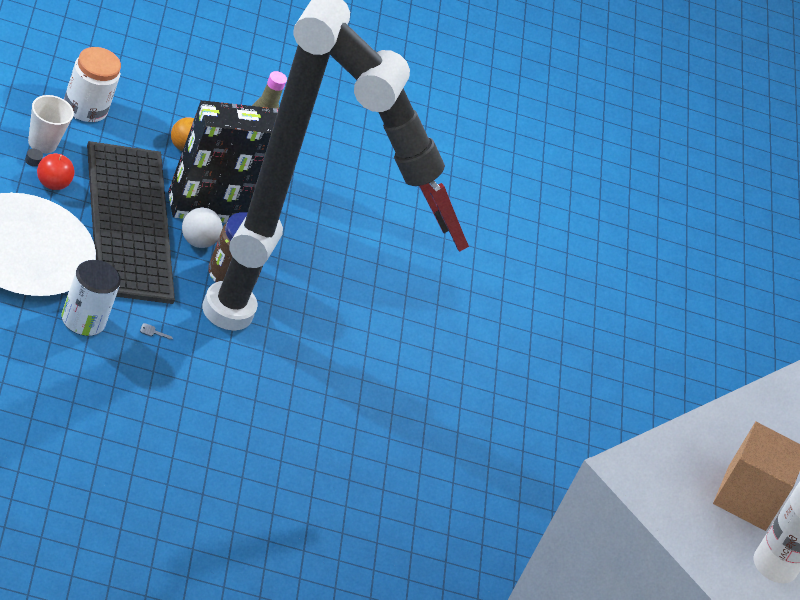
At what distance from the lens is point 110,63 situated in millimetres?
4903

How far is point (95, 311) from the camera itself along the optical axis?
179.21 inches

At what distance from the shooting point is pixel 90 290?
14.827ft

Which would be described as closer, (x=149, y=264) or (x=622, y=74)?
(x=149, y=264)

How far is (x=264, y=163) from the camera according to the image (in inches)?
176.89

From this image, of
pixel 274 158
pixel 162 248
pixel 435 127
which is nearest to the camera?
pixel 274 158

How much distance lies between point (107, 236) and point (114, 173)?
0.16m

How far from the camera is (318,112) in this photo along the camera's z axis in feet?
16.96

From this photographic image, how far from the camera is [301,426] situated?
4.61m

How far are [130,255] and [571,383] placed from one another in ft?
2.60

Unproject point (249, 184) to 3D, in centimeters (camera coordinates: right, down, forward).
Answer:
(-25.7, -19.7, 482.7)

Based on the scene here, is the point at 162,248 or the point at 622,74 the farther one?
the point at 622,74

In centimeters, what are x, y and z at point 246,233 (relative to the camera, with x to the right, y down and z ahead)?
(-24.8, -10.8, 457.3)

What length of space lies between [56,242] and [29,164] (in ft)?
0.61

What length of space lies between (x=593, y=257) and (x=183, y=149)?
80.3cm

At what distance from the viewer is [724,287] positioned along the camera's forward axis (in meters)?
5.18

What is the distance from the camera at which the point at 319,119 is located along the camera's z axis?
515.5cm

